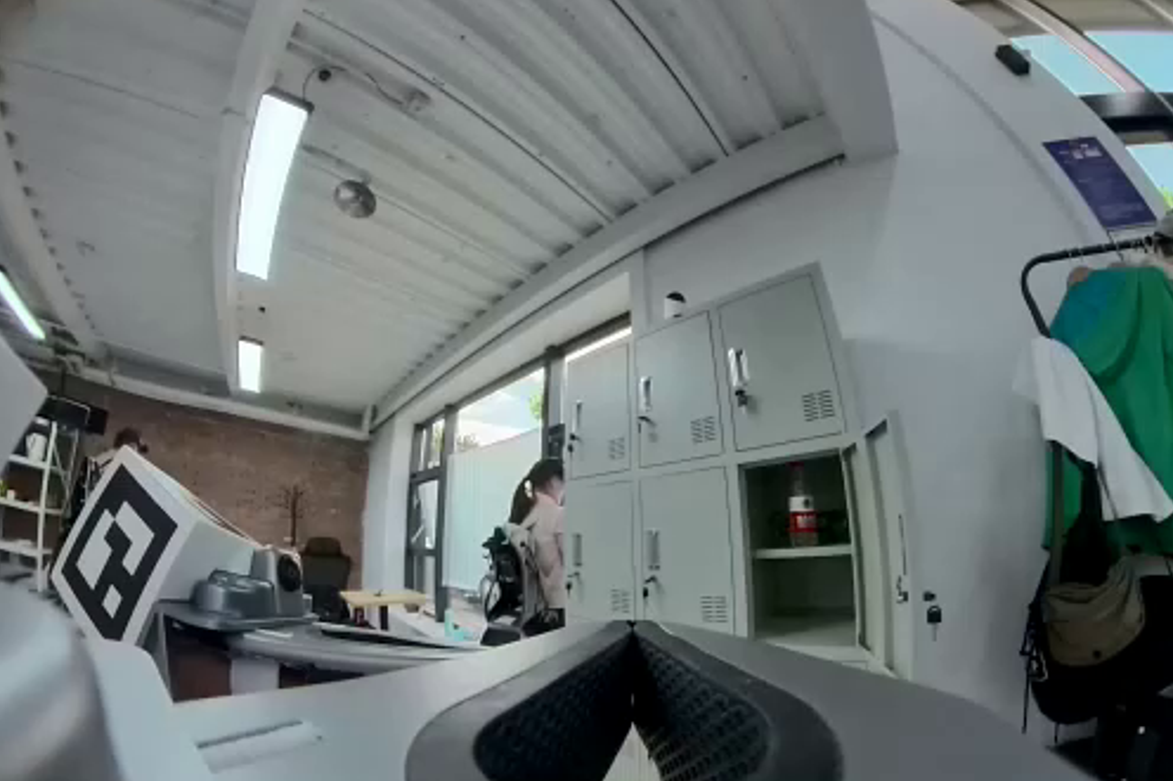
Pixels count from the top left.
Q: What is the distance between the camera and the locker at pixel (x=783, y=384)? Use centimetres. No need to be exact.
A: About 80 cm.
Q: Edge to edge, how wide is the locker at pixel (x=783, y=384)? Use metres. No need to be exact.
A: 0.25 m wide.
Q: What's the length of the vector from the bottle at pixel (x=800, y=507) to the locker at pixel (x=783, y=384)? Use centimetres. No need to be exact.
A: Straight line: 30 cm.
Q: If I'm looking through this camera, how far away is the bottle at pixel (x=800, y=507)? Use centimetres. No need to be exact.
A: Estimated at 81 cm.
